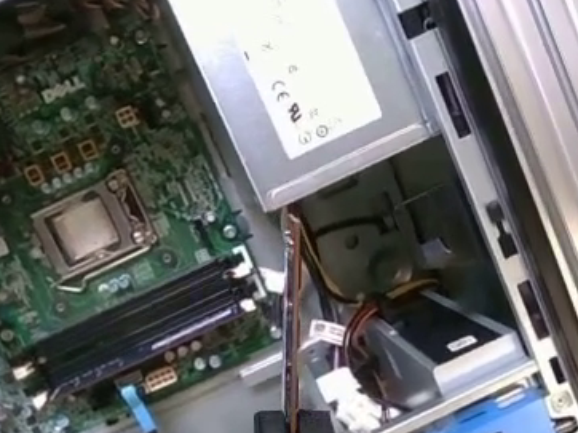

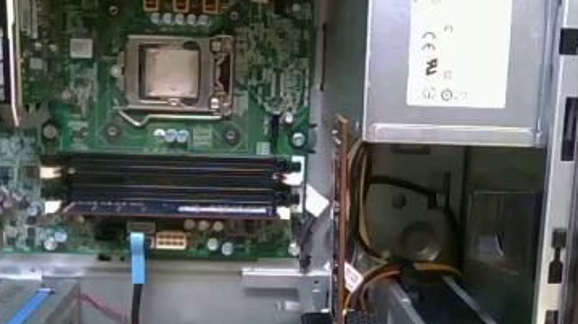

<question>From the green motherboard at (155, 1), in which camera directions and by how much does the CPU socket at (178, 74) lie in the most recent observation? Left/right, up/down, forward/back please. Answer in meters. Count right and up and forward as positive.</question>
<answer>(0.013, -0.045, 0.007)</answer>
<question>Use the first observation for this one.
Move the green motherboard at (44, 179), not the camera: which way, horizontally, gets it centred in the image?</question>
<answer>right</answer>
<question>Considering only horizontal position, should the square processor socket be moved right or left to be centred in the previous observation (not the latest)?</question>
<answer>right</answer>
